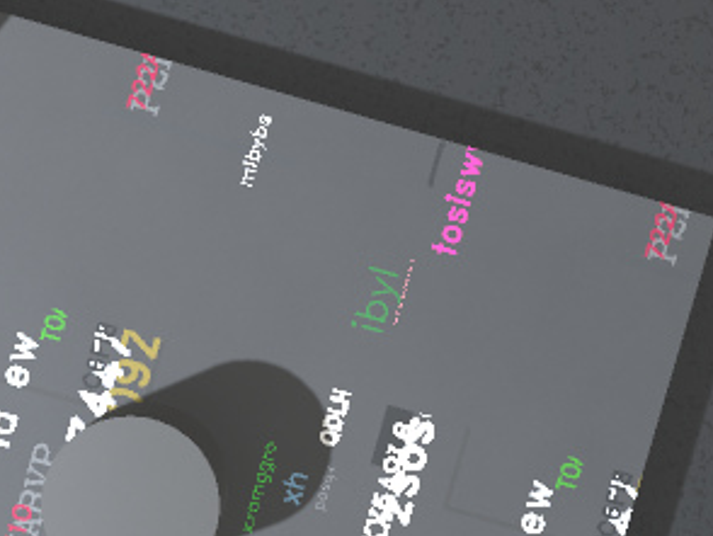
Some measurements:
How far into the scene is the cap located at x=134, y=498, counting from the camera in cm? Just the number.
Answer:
16.9
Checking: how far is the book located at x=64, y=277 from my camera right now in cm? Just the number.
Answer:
18.1
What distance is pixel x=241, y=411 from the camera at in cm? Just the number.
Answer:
18.3
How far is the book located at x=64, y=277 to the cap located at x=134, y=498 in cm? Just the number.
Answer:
4.1
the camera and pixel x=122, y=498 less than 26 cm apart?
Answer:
Yes
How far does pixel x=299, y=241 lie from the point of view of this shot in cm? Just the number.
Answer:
18.2
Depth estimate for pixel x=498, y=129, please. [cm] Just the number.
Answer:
19.1
